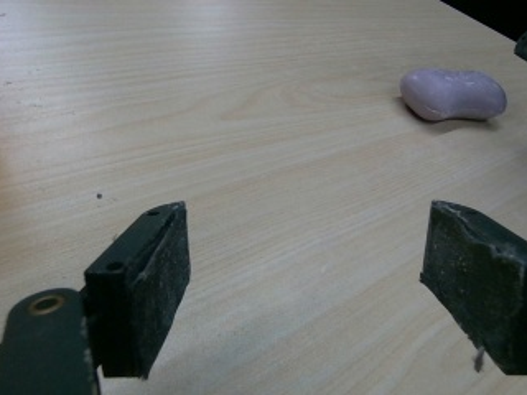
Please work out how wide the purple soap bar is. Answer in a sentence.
I'd say 1.5 inches.
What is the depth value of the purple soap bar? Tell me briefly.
11.0 inches.
